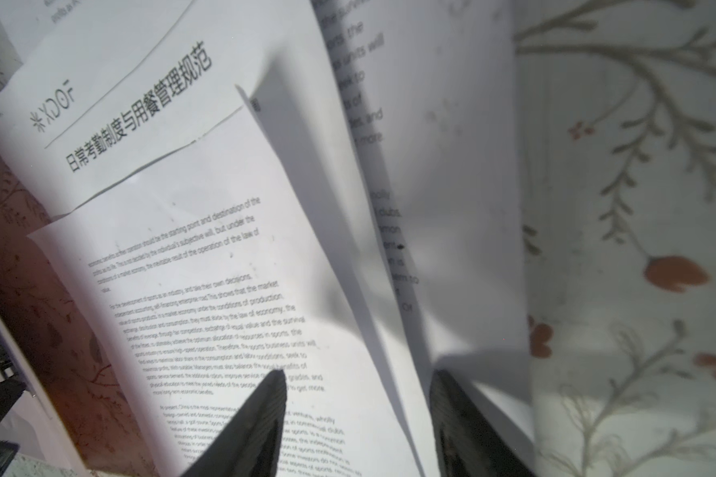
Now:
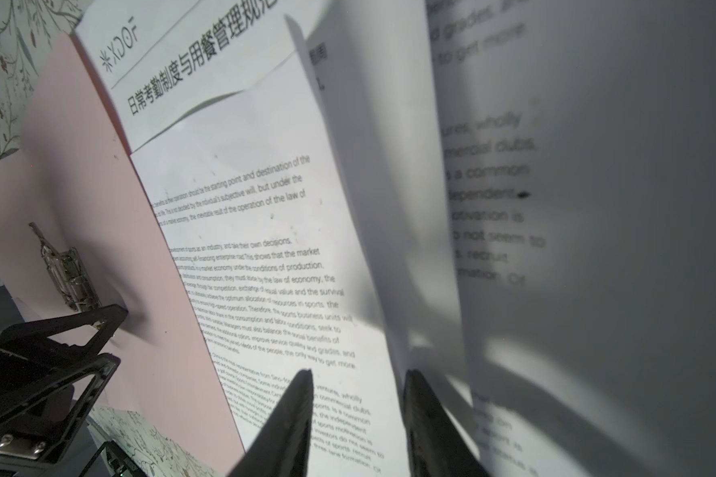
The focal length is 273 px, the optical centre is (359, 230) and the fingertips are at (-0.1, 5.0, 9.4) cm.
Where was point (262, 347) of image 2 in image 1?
[235, 383]
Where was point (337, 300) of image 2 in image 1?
[299, 327]
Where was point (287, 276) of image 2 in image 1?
[251, 310]
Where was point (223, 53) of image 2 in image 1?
[166, 109]
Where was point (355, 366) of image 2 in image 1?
[324, 389]
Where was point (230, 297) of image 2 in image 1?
[198, 339]
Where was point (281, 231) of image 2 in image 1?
[242, 268]
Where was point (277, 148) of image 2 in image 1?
[230, 191]
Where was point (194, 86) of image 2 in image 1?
[139, 141]
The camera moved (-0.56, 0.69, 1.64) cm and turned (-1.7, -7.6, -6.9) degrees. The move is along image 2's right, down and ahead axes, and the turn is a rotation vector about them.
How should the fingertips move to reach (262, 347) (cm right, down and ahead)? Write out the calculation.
Match in image 1: (235, 383)
Lens distortion: small
Corrected for the turn = (235, 383) rotated by (1.7, 7.6, 6.9) degrees = (262, 352)
Parallax in y = 352 − 347 = 5 px, too small to triangulate
Estimated depth ≈ 14.9 cm
Right of the camera ≈ -5.3 cm
Down from the camera ≈ 6.0 cm
From the fingertips = (right, down, depth) − fingertips = (-5.3, 6.0, 14.9) − (-0.1, 5.0, 9.4) = (-5.2, 1.0, 5.5) cm
Between the fingers? no
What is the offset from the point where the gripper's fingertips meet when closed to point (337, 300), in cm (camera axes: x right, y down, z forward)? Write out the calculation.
Match in image 1: (299, 327)
Lens distortion: small, but non-square pixels can throw off triangulation
Estimated depth ≈ 11.0 cm
Right of the camera ≈ -0.9 cm
Down from the camera ≈ 2.6 cm
From the fingertips = (right, down, depth) − fingertips = (-0.9, 2.6, 11.0) − (-0.1, 5.0, 9.4) = (-0.8, -2.4, 1.6) cm
Between the fingers? no
